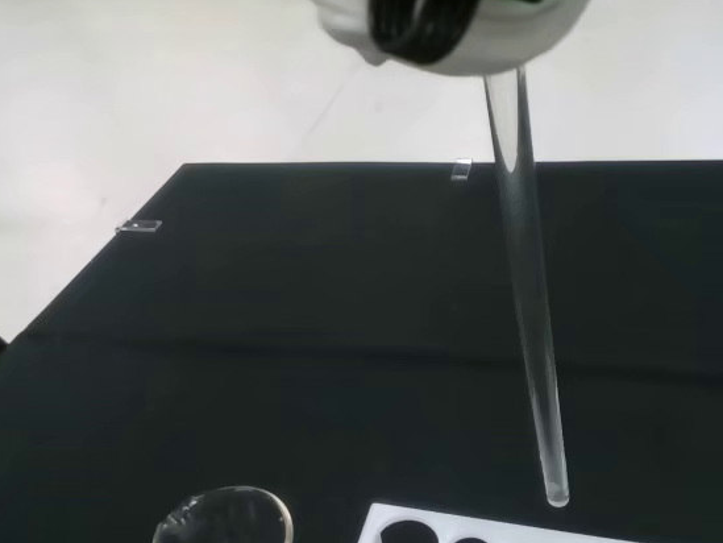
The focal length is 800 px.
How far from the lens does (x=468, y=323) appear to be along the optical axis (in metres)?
0.657

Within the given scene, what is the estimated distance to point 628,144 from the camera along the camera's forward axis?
2.493 m

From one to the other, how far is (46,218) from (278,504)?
2.437 meters

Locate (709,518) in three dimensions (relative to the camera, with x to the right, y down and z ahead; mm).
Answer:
(204, 146, 474)

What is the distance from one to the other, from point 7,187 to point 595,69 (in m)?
2.167

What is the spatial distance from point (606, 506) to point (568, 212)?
14.10 inches

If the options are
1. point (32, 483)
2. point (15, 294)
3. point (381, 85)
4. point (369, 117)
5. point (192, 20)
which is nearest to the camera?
point (32, 483)

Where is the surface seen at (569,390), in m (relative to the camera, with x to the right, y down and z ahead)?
(0.150, 0.086, 0.577)

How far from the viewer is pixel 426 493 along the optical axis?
516mm

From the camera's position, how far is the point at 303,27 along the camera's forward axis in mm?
3971

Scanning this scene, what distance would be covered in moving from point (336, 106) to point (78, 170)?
0.969m

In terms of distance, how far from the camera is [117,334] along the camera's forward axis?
712mm

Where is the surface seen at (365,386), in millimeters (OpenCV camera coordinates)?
(3, 88, 609)

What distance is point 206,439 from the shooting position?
0.585m

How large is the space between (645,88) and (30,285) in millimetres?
2096

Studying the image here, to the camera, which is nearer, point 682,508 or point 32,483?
point 682,508

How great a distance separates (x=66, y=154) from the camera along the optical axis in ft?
9.891

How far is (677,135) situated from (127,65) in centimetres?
251.0

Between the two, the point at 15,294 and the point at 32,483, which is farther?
the point at 15,294

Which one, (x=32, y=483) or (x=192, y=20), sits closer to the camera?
(x=32, y=483)

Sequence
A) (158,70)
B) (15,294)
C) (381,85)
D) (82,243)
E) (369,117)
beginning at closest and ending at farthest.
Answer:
(15,294) < (82,243) < (369,117) < (381,85) < (158,70)

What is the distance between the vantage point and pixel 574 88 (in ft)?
9.507

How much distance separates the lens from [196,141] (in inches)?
117.11
